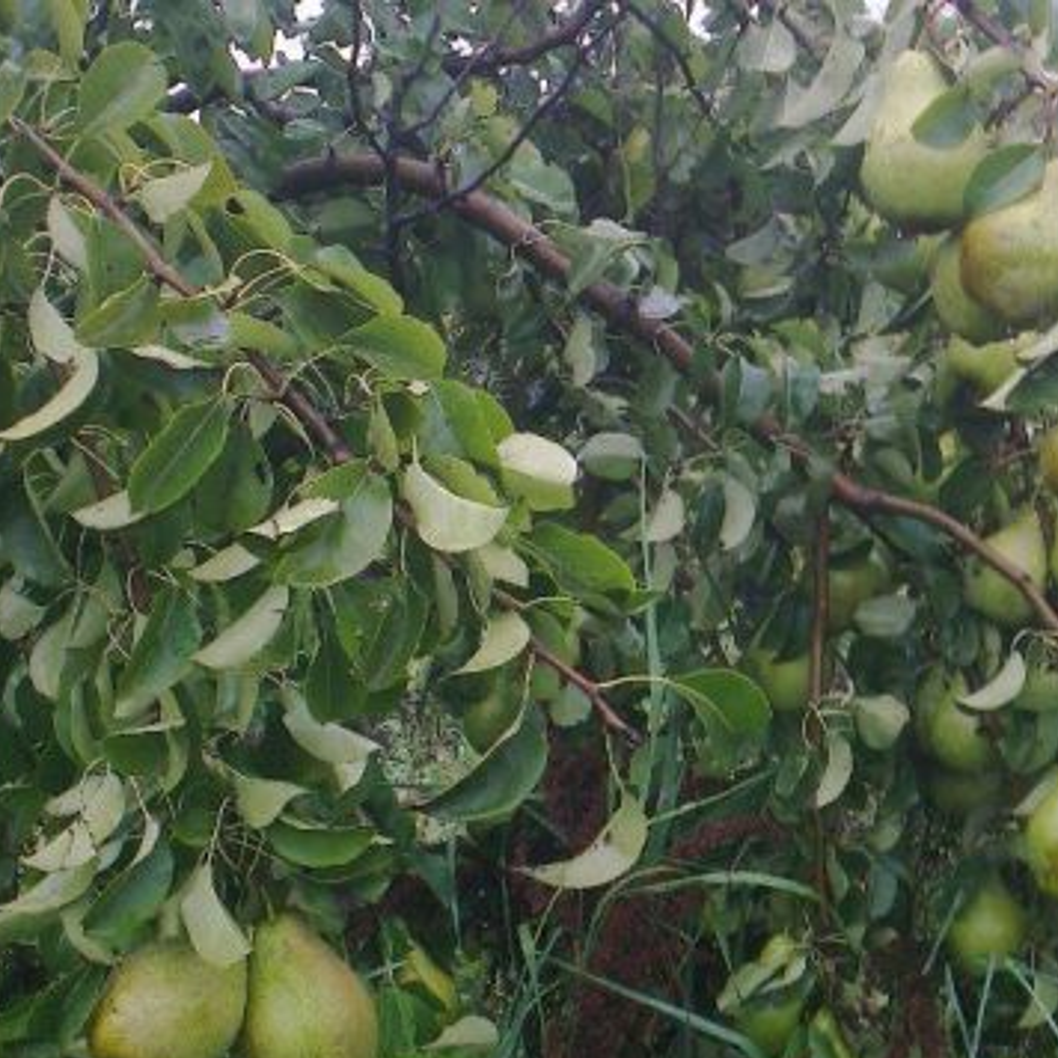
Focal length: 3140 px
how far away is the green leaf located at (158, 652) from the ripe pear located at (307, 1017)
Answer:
about 0.7 feet
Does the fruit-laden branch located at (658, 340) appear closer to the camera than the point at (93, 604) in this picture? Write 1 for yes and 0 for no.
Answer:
0
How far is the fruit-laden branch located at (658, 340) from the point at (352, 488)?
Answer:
about 2.0 feet
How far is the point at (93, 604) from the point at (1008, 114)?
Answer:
about 1.9 feet
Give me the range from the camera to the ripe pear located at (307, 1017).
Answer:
about 4.8 feet
